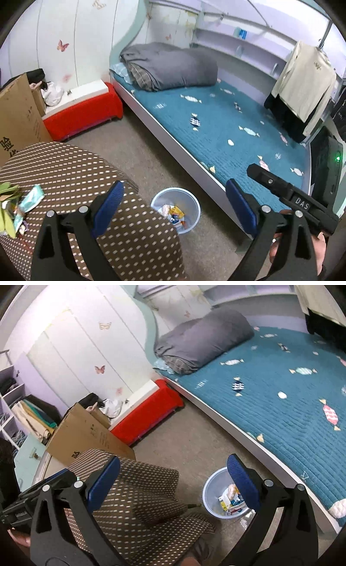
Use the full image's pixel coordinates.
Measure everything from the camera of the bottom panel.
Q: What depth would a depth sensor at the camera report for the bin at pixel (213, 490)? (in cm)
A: 59.8
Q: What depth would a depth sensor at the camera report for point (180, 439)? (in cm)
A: 120.8
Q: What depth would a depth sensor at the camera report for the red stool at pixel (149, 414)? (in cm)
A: 134.6
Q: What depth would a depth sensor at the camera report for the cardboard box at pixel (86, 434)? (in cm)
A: 85.5
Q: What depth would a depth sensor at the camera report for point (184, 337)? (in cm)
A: 94.1
